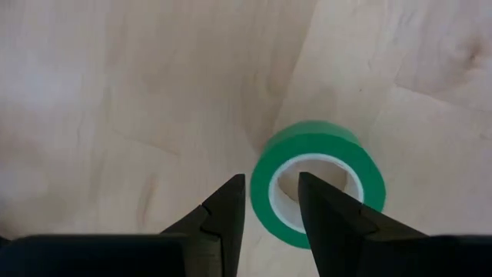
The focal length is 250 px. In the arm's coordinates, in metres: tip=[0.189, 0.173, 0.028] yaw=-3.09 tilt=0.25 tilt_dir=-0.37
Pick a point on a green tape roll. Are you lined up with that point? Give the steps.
Green tape roll: pixel (315, 139)
Going straight down, the gripper lands at: (273, 174)
Error right in the image: about 0.018 m
Error up in the image: about 0.018 m
Image right, in the arm's axes = (cos(yaw), sin(yaw)) = (cos(-3.09), sin(-3.09)) = (-0.999, -0.052)
Image up, in the arm's axes = (-sin(yaw), cos(yaw)) = (0.052, -0.999)
Move = error right * image right + error up * image up = 0.018 * (-0.999, -0.052) + 0.018 * (0.052, -0.999) = (-0.017, -0.019) m
New position = tip + move = (0.189, 0.173) + (-0.017, -0.019) = (0.172, 0.154) m
Distance to move = sqrt((-0.017)^2 + (-0.019)^2) = 0.025 m
Lined up (within 0.02 m)? 0.025 >= 0.02, so no
